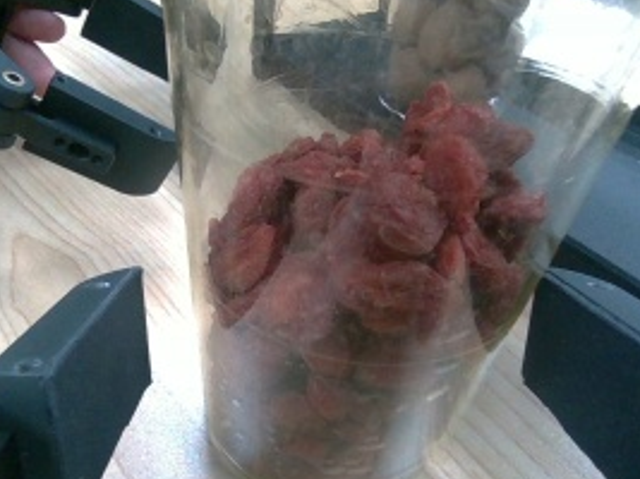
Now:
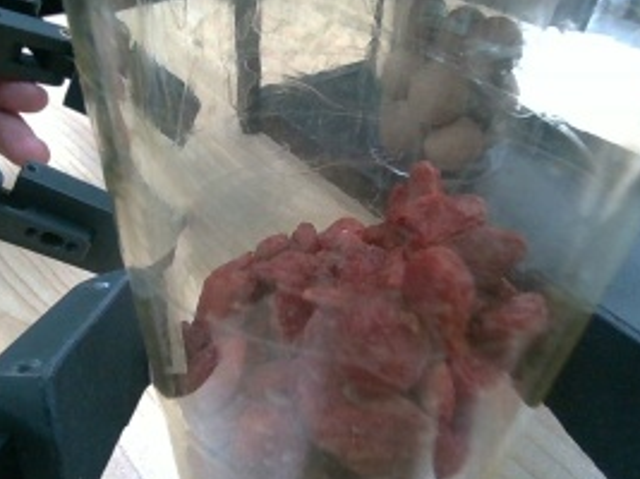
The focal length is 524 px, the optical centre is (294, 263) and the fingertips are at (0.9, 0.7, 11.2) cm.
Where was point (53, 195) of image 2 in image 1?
[81, 105]
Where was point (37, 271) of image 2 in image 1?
[53, 198]
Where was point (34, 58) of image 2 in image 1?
out of view
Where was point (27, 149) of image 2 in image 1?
[45, 78]
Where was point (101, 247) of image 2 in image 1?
[125, 161]
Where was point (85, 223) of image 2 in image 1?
[110, 137]
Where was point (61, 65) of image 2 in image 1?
out of view
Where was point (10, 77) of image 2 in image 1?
[30, 4]
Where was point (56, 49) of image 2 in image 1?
out of view
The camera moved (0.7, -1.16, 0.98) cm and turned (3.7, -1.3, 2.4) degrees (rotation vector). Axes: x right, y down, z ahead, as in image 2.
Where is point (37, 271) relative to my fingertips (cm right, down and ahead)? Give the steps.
In image 1: (53, 198)
Lens distortion: small
Without the rotation = (53, 198) rotated by (-3.7, 1.3, -2.4) degrees = (67, 242)
Disparity in x = 67 − 37 = 30 px
Pixels from centre = 67 − 294 = -227 px
Depth = (focal length × move right − pixels from centre × move ahead) ÷ disparity = (524 × 0.7 − (-227) × 0.98) ÷ 30 = (366.8 − (-222.46)) ÷ 30 = 589.26 ÷ 30 = 19.6 cm
Right of the camera = (x − centre x) × depth ÷ focal length = (37 − 294) × 19.6 ÷ 524 = -9.6 cm
Down from the camera = (y − centre y) × depth ÷ focal length = (271 − 263) × 19.6 ÷ 524 = 0.3 cm
Offset = (right, down, depth) − fingertips = (-9.6, 0.3, 19.6) − (0.9, 0.7, 11.2) = (-10.5, -0.4, 8.4) cm
Between the fingers? no
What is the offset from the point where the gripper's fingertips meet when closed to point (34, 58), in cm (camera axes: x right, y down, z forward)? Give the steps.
In image 1: out of view, so can't triangulate
Estimated depth ≈ 21.4 cm
Right of the camera = (x − centre x) × depth ÷ focal length = (34 − 294) × 21.4 ÷ 524 = -10.6 cm
Down from the camera = (y − centre y) × depth ÷ focal length = (58 − 263) × 21.4 ÷ 524 = -8.4 cm
Offset = (right, down, depth) − fingertips = (-10.6, -8.4, 21.4) − (0.9, 0.7, 11.2) = (-11.5, -9.1, 10.2) cm
Between the fingers? no
